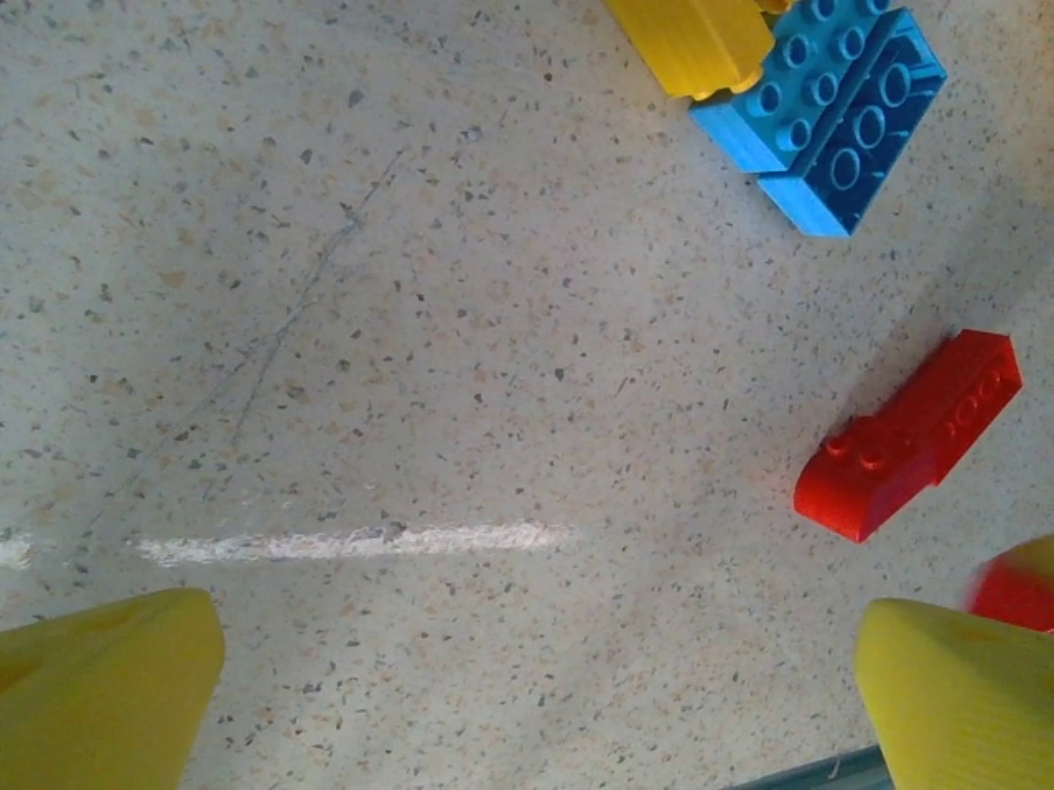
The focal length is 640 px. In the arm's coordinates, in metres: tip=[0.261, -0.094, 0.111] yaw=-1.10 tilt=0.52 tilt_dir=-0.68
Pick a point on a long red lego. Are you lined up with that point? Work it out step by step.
Long red lego: pixel (909, 435)
Spot straight below the gripper: (368, 430)
Error right in the image ≈ 0.208 m
Error up in the image ≈ -0.026 m
Image right, in the arm's axes = (cos(yaw), sin(yaw)) = (cos(-1.10), sin(-1.10)) = (0.454, -0.891)
Image up, in the arm's axes = (-sin(yaw), cos(yaw)) = (0.891, 0.454)
Move = error right * image right + error up * image up = 0.208 * (0.454, -0.891) + (-0.026) * (0.891, 0.454) = (0.071, -0.197) m
Target = tip + move = (0.261, -0.094) + (0.071, -0.197) = (0.332, -0.291) m
Distance to move = sqrt(0.071^2 + (-0.197)^2) = 0.209 m
Lined up (within 0.02 m)? 0.209 >= 0.02, so no
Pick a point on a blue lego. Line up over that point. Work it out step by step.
Blue lego: pixel (832, 107)
Spot straight below the gripper: (368, 430)
Error right in the image ≈ 0.144 m
Error up in the image ≈ 0.091 m
Image right, in the arm's axes = (cos(yaw), sin(yaw)) = (cos(-1.10), sin(-1.10)) = (0.454, -0.891)
Image up, in the arm's axes = (-sin(yaw), cos(yaw)) = (0.891, 0.454)
Move = error right * image right + error up * image up = 0.144 * (0.454, -0.891) + 0.091 * (0.891, 0.454) = (0.146, -0.087) m
Target = tip + move = (0.261, -0.094) + (0.146, -0.087) = (0.407, -0.181) m
Distance to move = sqrt(0.146^2 + (-0.087)^2) = 0.170 m
Lined up before moving (within 0.02 m)? 0.170 >= 0.02, so no
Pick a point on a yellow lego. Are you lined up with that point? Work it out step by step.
Yellow lego: pixel (700, 40)
Spot straight below the gripper: (368, 430)
Error right in the image ≈ 0.086 m
Error up in the image ≈ 0.102 m
Image right, in the arm's axes = (cos(yaw), sin(yaw)) = (cos(-1.10), sin(-1.10)) = (0.454, -0.891)
Image up, in the arm's axes = (-sin(yaw), cos(yaw)) = (0.891, 0.454)
Move = error right * image right + error up * image up = 0.086 * (0.454, -0.891) + 0.102 * (0.891, 0.454) = (0.130, -0.030) m
Target = tip + move = (0.261, -0.094) + (0.130, -0.030) = (0.391, -0.124) m
Distance to move = sqrt(0.130^2 + (-0.030)^2) = 0.133 m
Lined up (within 0.02 m)? 0.133 >= 0.02, so no
